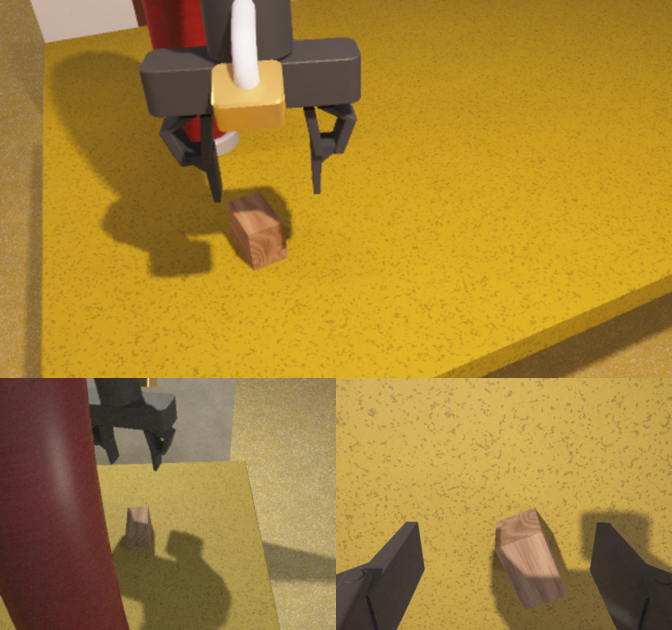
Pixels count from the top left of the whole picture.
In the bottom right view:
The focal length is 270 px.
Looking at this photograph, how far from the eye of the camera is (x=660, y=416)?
19.4 cm

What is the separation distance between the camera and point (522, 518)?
21.2 centimetres

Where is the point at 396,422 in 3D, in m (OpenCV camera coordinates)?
(-0.078, -0.059, 0.194)

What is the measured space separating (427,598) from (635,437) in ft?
0.755

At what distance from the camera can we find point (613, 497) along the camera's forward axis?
219 millimetres

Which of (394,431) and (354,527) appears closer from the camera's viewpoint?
(394,431)

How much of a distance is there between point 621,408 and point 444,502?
0.152m

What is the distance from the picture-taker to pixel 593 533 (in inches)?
9.10

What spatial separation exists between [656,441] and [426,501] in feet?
0.605

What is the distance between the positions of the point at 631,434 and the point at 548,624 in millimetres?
195

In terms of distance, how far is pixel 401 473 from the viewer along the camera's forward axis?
20.9 cm

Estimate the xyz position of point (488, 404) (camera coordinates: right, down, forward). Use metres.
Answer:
(-0.011, -0.071, 0.190)

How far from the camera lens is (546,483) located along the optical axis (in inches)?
8.39

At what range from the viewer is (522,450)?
0.203m

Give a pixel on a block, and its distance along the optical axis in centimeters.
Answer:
(528,559), 19.0 centimeters

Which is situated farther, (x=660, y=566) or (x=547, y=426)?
(x=660, y=566)

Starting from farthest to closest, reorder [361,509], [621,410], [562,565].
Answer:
[562,565] → [361,509] → [621,410]

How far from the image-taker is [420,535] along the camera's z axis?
0.230 m
